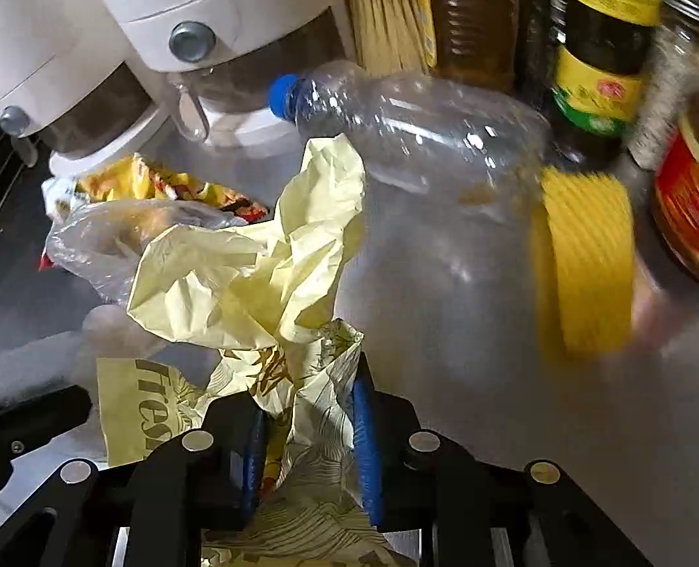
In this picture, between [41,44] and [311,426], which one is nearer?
[311,426]

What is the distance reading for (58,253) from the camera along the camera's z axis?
0.133 m

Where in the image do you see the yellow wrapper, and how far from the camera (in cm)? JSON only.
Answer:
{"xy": [255, 269], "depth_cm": 8.8}

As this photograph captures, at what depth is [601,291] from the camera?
0.469 ft

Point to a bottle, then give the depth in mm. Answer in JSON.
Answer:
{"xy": [425, 132], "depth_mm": 169}

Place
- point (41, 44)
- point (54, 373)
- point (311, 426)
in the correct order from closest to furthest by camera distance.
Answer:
point (311, 426), point (54, 373), point (41, 44)

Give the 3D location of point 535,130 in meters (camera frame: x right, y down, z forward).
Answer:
(0.085, -0.066, 0.156)

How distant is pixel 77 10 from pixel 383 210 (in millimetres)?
258

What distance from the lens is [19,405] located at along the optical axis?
0.344 feet

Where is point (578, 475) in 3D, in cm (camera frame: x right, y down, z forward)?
(9.8, 8.0, 13.5)

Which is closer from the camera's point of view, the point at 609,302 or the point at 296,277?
the point at 296,277

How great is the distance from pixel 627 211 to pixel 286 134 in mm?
215

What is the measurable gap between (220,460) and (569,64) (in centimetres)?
22.1

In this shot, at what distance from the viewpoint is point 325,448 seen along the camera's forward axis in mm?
101

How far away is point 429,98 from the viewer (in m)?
0.167

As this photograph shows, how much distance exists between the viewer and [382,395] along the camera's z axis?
9.8 cm

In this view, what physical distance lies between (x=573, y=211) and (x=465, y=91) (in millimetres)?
74

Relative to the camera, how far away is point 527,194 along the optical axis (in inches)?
7.01

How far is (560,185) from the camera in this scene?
17.6cm
